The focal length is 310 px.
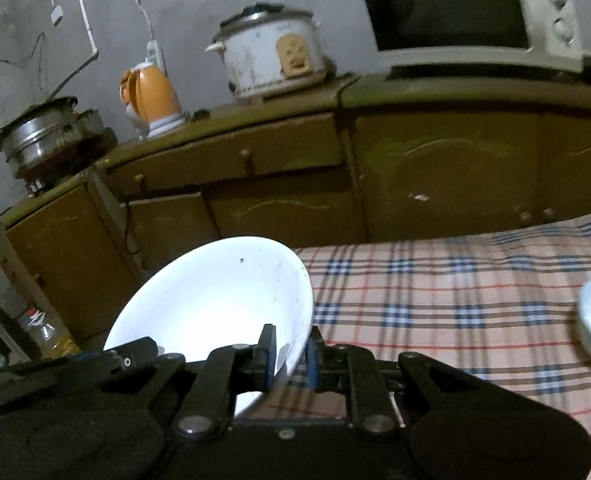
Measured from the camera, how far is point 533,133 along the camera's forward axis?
414mm

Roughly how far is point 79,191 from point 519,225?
3.780 ft

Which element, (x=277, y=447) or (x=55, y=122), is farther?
(x=55, y=122)

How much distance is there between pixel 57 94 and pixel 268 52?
1.529 meters

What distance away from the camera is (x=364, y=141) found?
1.804 feet

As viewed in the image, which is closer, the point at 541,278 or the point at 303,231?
the point at 541,278

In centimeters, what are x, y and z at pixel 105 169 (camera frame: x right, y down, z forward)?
(-56.8, -22.0, 81.0)

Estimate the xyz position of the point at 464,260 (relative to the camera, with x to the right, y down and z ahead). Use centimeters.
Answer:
(25.5, 2.8, 42.5)

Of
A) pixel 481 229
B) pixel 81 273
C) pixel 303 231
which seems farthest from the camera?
pixel 81 273

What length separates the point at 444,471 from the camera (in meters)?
0.038

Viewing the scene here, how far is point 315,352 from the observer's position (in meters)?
0.103

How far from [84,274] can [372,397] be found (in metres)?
1.114

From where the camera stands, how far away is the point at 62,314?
90.5cm

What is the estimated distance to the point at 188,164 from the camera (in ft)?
2.245

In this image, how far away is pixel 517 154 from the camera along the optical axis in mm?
448

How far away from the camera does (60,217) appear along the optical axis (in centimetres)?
79.5

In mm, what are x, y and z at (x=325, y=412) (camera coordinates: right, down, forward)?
(33, 180, 296)

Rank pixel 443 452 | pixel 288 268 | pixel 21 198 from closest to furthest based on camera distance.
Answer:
pixel 443 452, pixel 288 268, pixel 21 198

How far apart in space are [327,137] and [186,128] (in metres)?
0.338

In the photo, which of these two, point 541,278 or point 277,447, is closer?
point 277,447

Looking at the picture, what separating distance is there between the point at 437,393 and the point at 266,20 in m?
0.767

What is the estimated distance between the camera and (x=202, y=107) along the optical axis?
1118 millimetres

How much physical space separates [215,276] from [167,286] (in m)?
0.036
